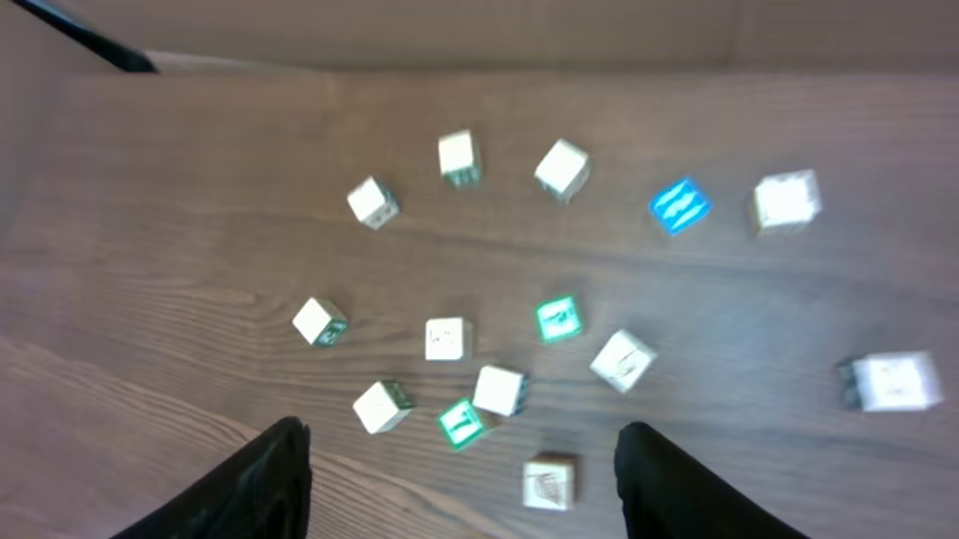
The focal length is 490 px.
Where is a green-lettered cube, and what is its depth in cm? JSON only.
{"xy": [318, 321], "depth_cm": 42.4}
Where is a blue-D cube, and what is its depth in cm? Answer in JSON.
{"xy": [681, 204], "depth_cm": 33.7}
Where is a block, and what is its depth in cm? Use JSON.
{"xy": [624, 358], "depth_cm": 33.0}
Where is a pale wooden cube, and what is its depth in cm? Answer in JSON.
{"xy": [370, 199], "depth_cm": 43.0}
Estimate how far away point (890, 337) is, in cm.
30.6
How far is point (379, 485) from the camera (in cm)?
40.3
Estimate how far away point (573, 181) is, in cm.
37.4
